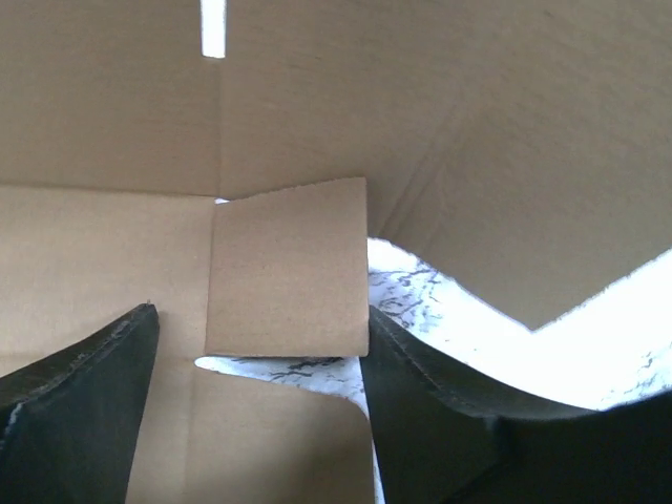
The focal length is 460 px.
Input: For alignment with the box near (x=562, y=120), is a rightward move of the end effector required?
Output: Yes
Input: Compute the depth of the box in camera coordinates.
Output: 10.2 cm
